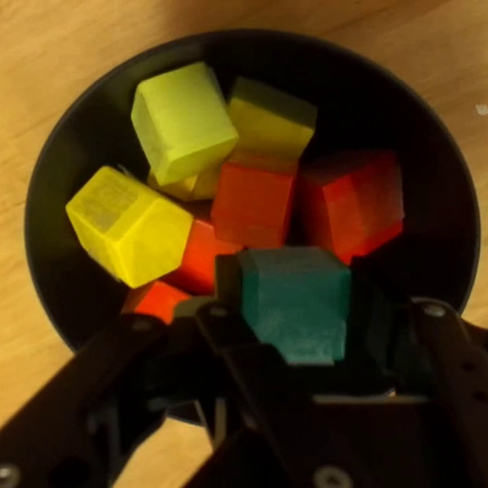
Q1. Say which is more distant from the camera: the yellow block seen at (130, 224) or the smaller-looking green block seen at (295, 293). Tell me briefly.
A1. The farther one is the yellow block.

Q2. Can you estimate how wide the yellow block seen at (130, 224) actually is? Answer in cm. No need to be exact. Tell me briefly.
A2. The yellow block seen at (130, 224): about 5 cm.

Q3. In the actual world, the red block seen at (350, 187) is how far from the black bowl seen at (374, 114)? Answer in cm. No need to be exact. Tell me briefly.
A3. About 3 cm.

